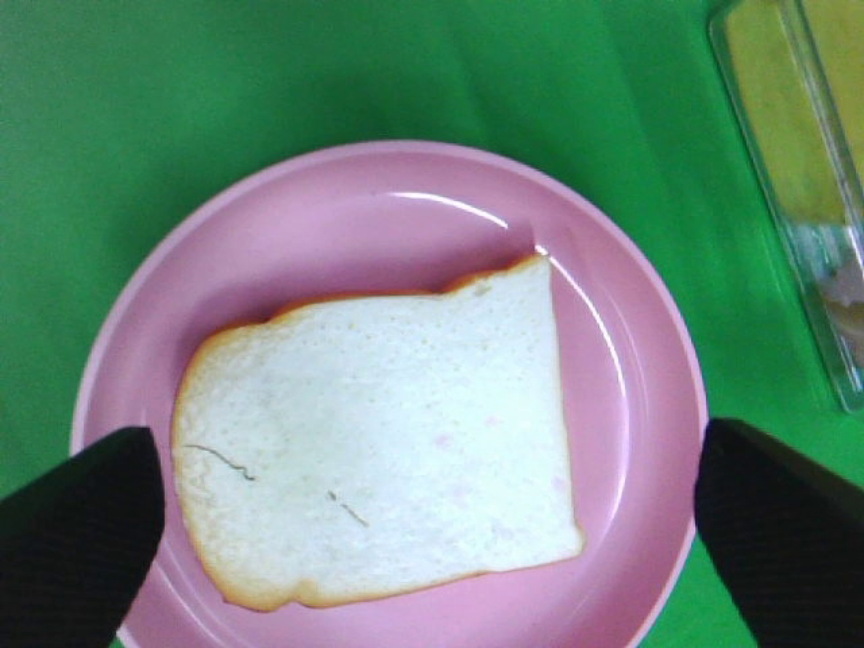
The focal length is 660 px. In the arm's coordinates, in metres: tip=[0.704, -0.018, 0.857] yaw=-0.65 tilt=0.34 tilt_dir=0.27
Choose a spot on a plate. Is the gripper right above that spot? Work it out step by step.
Plate: at (375, 216)
Spot straight below the gripper: (355, 359)
Gap right in the image: about 0.009 m
Gap up in the image: about 0.048 m
Image right, in the arm's axes = (cos(yaw), sin(yaw)) = (cos(-0.65), sin(-0.65)) = (0.796, -0.605)
Image up, in the arm's axes = (-sin(yaw), cos(yaw)) = (0.605, 0.796)
Move = gap right * image right + gap up * image up = 0.009 * (0.796, -0.605) + 0.048 * (0.605, 0.796) = (0.036, 0.033) m
Target = tip + move = (0.704, -0.018) + (0.036, 0.033) = (0.740, 0.015) m
Distance to move = sqrt(0.036^2 + 0.033^2) = 0.049 m
Lined up (within 0.02 m)? 0.049 >= 0.02, so no
